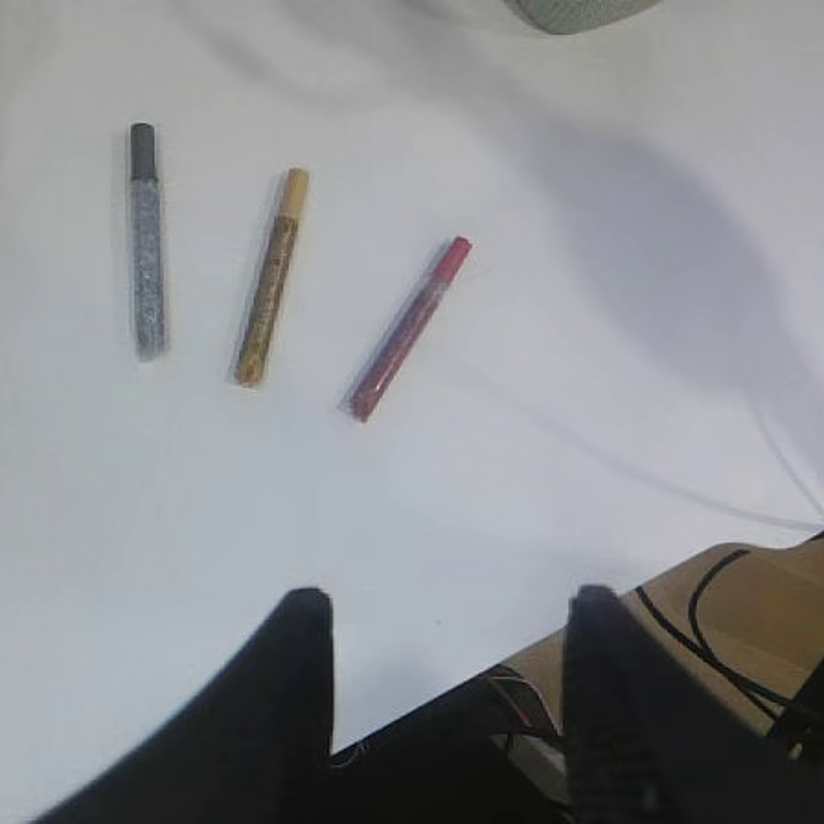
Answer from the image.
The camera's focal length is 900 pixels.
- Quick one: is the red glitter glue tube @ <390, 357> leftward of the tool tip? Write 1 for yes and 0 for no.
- 1
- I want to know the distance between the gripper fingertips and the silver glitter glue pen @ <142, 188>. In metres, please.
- approx. 0.420 metres
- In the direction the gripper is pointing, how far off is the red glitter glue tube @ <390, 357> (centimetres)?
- approx. 38.0 centimetres
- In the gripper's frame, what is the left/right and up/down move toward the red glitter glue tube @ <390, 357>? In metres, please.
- left by 0.029 metres, down by 0.081 metres
